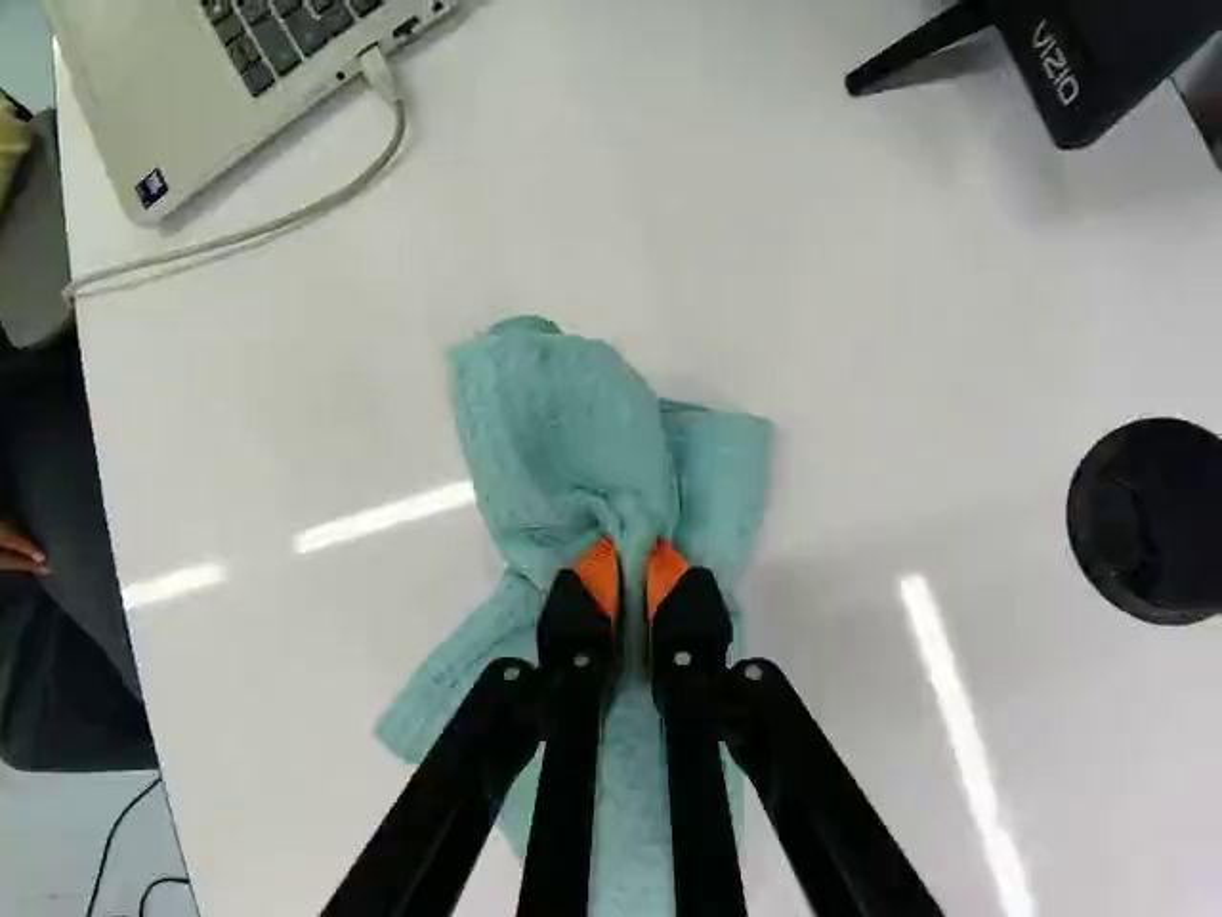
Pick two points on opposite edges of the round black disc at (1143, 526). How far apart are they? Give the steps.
Physical size ≈ 8.7 cm
Opposite edges: (1143, 421), (1143, 619)
Size in pixels = 619 - 421 = 198 px
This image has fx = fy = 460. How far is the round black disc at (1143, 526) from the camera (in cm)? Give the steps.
Distance from the camera = focal length · physical size / size in pixels = 460 · 8.7 / 198 = 20.2 cm
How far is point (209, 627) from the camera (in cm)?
22.5
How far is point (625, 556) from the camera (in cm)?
15.6
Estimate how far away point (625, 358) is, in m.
0.220
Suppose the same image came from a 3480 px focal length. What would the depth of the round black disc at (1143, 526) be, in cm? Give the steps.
Distance from the camera = focal length · physical size / size in pixels = 3480 · 8.7 / 198 = 152.9 cm
